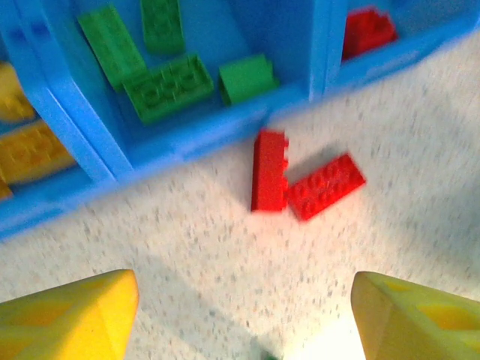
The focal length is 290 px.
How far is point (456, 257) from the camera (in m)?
0.256
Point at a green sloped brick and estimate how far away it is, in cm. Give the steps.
Location: (160, 14)
Edges: (142, 28), (181, 25)
Size in the image = √((181 - 142)² + (28 - 25)²) = 39 px
True size ≈ 3.2 cm
Depth = focal length · true size / size in the image = 290 · 3.2 / 39 = 23.8 cm
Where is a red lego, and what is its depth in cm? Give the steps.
Location: (339, 178)
Edges: (314, 172), (334, 203)
Size in the image = √((334 - 314)² + (203 - 172)²) = 37 px
True size ≈ 2.9 cm
Depth = focal length · true size / size in the image = 290 · 2.9 / 37 = 22.7 cm
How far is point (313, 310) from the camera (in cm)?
23.6
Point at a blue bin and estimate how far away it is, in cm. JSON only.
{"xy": [94, 119], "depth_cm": 15.1}
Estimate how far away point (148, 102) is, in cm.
22.7
